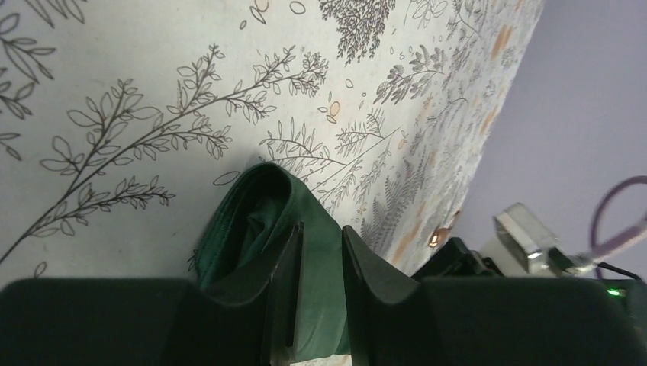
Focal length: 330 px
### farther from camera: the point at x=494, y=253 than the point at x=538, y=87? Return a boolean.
False

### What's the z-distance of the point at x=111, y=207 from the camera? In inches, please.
3.4 inches from the camera.

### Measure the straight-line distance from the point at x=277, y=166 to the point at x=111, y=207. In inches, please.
approx 2.4 inches

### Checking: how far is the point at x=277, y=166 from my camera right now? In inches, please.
Estimated at 5.2 inches.

